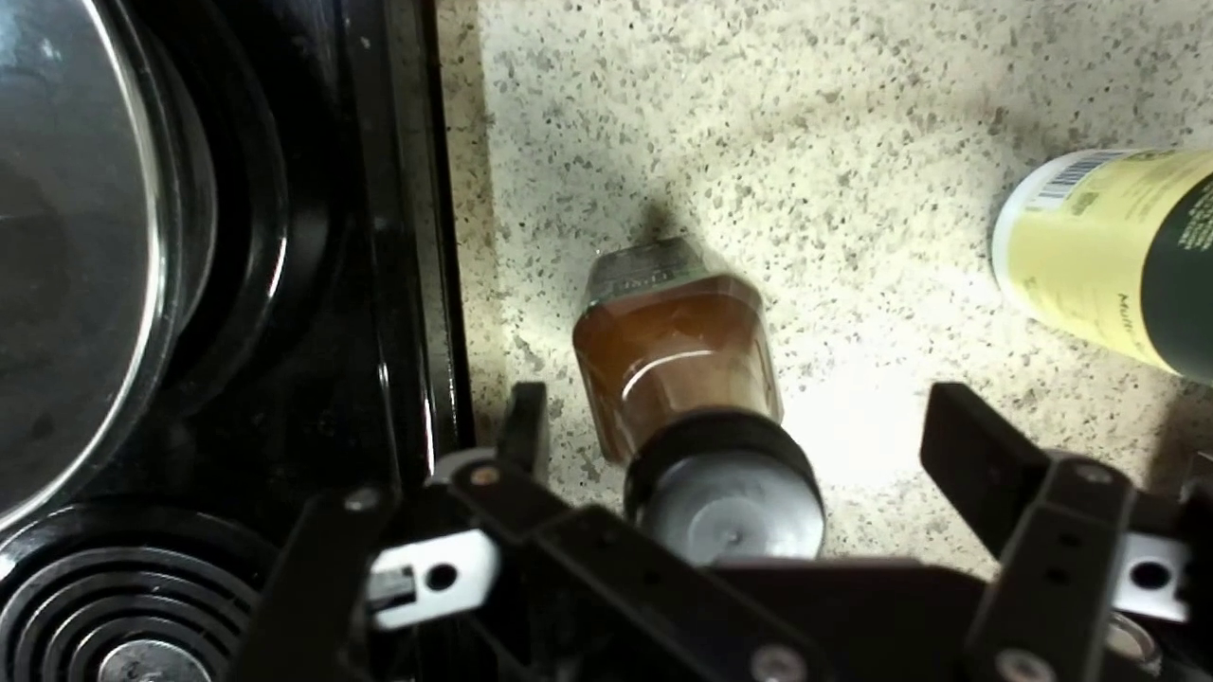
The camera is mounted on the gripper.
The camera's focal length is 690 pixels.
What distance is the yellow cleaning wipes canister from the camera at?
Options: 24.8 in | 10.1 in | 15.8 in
10.1 in

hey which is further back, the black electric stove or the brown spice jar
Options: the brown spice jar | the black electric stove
the black electric stove

